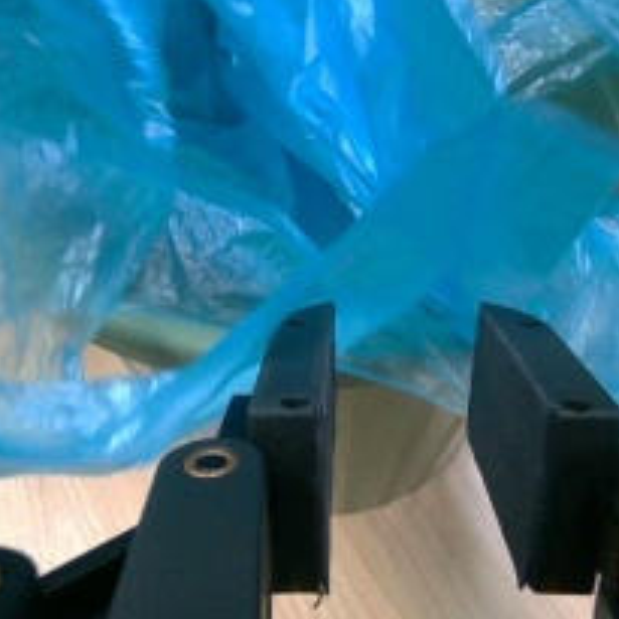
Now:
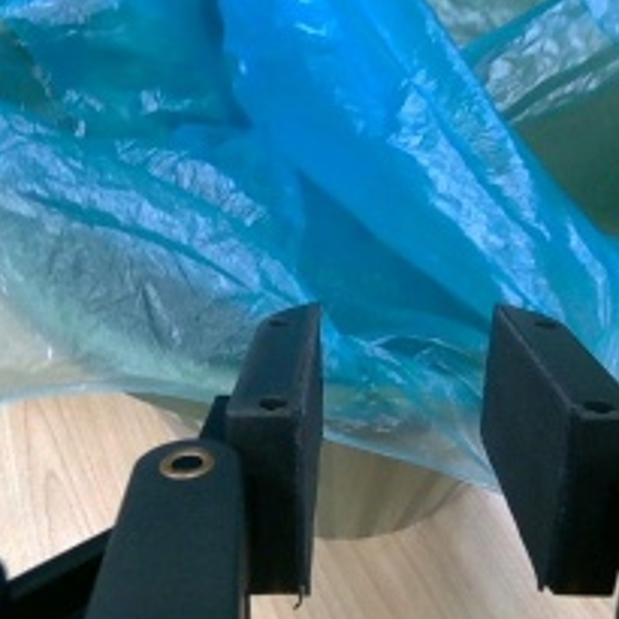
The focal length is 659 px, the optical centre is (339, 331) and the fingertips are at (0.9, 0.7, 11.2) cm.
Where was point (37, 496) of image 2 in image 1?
[31, 479]
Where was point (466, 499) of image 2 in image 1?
[448, 471]
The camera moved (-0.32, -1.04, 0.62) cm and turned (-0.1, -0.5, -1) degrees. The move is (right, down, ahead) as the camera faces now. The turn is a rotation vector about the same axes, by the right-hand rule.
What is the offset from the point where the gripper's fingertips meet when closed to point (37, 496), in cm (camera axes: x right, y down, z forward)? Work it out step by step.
Match in image 1: (31, 479)
Lens distortion: small
With the camera's turn undone = (31, 479) rotated by (0.1, 0.5, 1) degrees = (36, 472)
Disparity in y = 472 - 496 = -24 px
Pixels from centre = 472 - 331 = 141 px
Depth = (focal length × move down - pixels from centre × move ahead) / disparity = (659 × (-1.04) - 141 × 0.62) / (-24) = (-685.36 - 87.42) / (-24) = -772.78 / (-24) = 32.2 cm
Right of the camera ≈ -14.9 cm
Down from the camera ≈ 8.2 cm
From the fingertips = (right, down, depth) - fingertips = (-14.9, 8.2, 32.2) - (0.9, 0.7, 11.2) = (-15.8, 7.5, 21.0) cm
Between the fingers? no
